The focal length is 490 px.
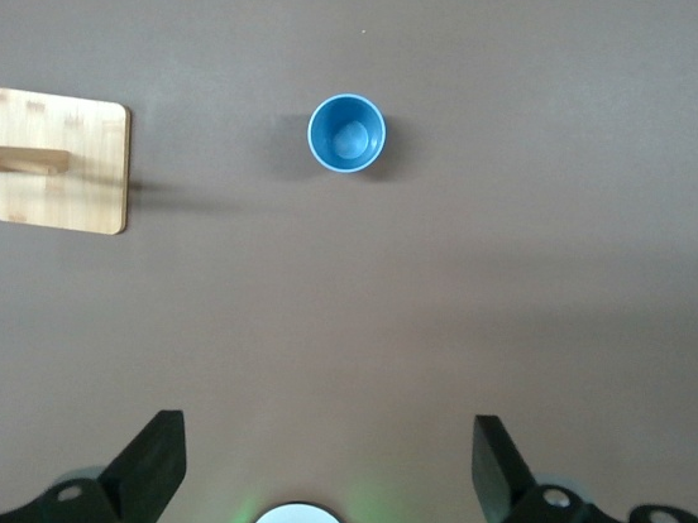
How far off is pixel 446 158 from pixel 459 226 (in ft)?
0.284

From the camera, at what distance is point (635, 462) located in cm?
67.5

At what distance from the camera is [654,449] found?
671mm

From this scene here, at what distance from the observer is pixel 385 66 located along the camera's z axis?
22.87 inches

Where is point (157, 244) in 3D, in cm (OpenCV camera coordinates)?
(-24.3, -2.2, 62.7)

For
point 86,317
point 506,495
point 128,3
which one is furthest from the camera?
point 86,317

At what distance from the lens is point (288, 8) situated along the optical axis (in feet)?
1.870

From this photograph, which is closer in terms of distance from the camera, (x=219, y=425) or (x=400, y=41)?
(x=400, y=41)

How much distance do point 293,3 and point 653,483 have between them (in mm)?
799

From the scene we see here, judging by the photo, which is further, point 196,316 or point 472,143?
point 196,316

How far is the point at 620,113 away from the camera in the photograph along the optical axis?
0.587 m

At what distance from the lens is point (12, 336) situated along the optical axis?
65.4cm

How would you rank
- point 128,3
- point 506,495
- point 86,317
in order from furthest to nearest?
point 86,317 → point 128,3 → point 506,495

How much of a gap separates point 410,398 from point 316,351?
14.2 cm

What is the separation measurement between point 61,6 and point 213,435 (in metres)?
0.568

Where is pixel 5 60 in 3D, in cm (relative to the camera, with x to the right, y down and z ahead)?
(-40.9, -24.1, 58.7)

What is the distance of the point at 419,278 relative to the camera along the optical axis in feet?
2.065

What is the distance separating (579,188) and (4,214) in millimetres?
718

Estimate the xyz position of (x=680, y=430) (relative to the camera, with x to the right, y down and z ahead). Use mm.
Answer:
(460, 234, 665)

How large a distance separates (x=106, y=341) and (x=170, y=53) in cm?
37.7

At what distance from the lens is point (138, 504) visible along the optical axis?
12.2cm

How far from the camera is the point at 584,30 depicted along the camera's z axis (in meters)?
0.569

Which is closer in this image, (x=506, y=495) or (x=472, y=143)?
(x=506, y=495)
